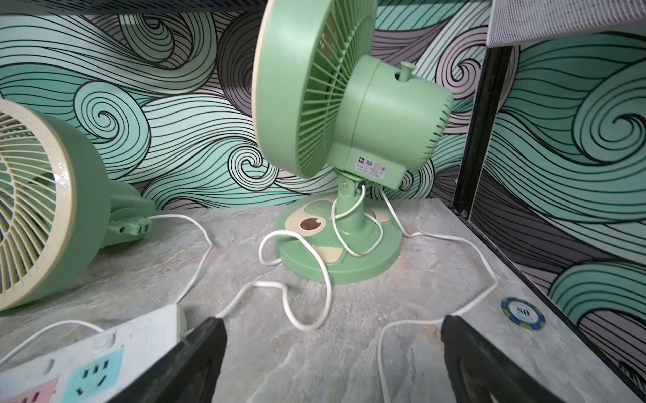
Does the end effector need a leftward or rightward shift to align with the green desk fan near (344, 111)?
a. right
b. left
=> a. right
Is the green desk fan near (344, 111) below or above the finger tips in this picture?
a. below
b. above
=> b. above
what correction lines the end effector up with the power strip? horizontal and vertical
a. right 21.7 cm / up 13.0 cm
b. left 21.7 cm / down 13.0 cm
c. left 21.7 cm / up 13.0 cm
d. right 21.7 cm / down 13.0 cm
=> b. left 21.7 cm / down 13.0 cm
